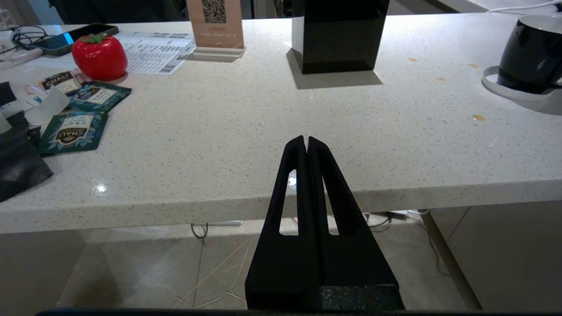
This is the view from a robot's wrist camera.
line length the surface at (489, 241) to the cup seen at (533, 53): 70.4 cm
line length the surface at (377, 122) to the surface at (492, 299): 89.3 cm
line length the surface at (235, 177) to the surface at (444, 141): 26.5 cm
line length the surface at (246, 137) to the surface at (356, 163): 14.2 cm
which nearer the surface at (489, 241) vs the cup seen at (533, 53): The cup seen at (533, 53)
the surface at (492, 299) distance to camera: 91.5 cm
